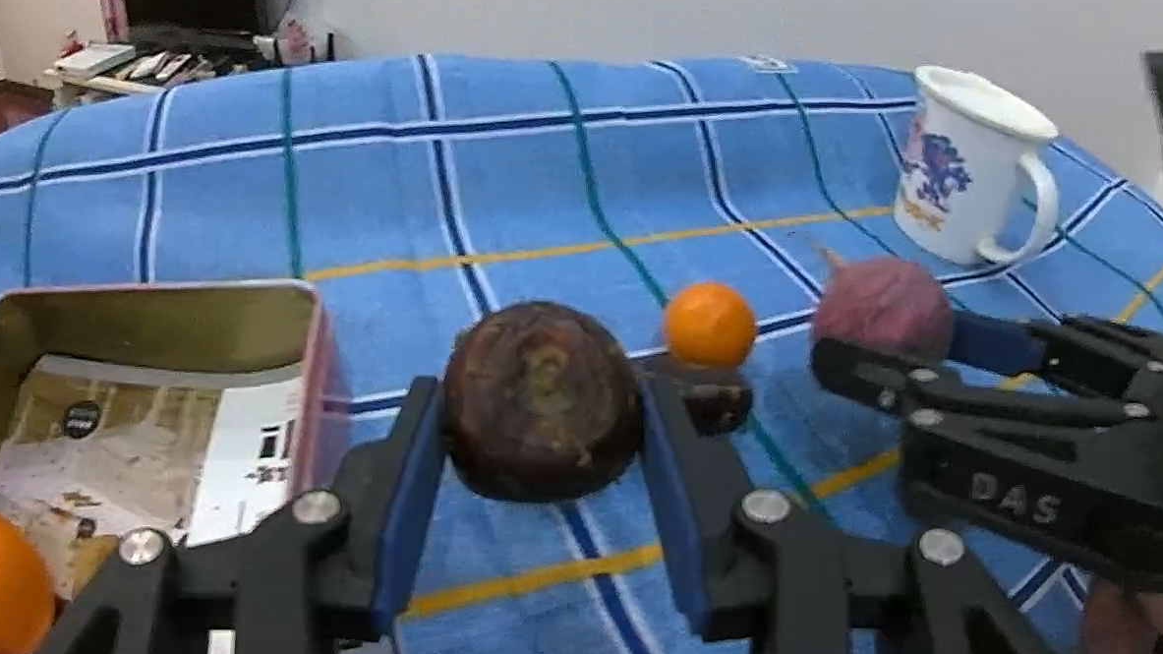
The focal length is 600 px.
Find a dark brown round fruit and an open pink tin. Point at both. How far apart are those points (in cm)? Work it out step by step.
Dark brown round fruit: pixel (541, 427), depth: about 10.3 cm
Open pink tin: pixel (310, 358), depth: about 15.8 cm
Difference across the image: about 6.5 cm
Depth difference = 15.8 - 10.3 = 5.5 cm
Distance = sqrt(difference across the image^2 + depth difference^2) = sqrt(6.5^2 + 5.5^2) = 8.5 cm
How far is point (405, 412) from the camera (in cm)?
10.2
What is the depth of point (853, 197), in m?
0.35
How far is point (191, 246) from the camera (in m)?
0.25
